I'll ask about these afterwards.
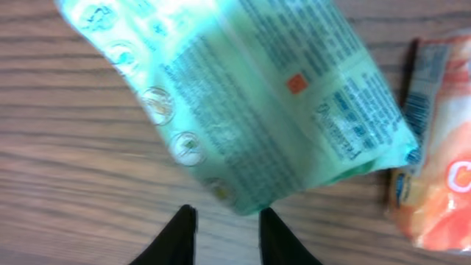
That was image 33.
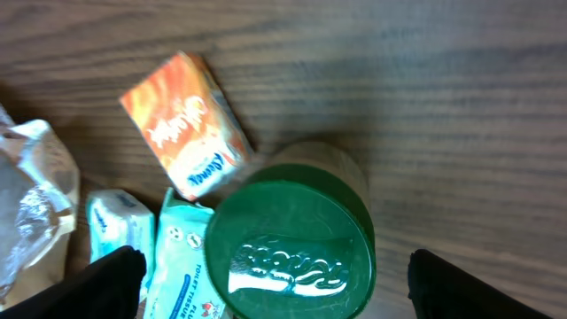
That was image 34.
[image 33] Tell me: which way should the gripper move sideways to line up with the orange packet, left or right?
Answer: right
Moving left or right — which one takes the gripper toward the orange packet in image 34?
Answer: left
